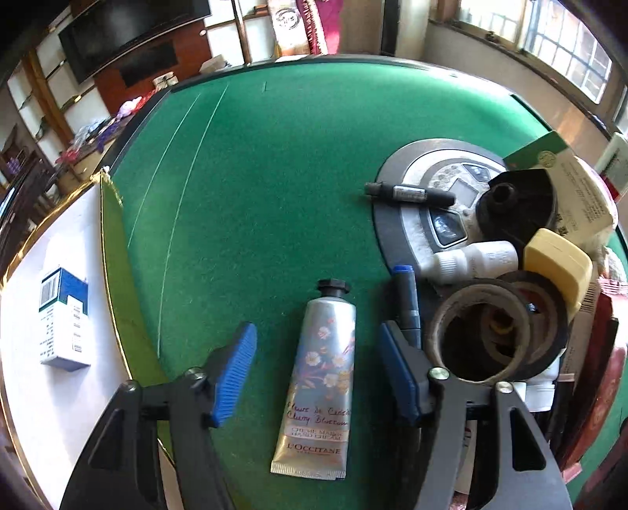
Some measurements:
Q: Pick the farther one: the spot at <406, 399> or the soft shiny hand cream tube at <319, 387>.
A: soft shiny hand cream tube at <319, 387>
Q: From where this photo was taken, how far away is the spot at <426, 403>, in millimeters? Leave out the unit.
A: 63
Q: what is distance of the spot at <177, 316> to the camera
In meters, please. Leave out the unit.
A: 0.131
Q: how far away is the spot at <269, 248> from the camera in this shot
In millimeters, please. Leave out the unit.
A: 150
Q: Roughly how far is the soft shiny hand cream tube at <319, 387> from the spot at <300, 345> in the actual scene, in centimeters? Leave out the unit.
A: 2.3
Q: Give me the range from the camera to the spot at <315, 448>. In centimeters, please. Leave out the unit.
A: 8.9
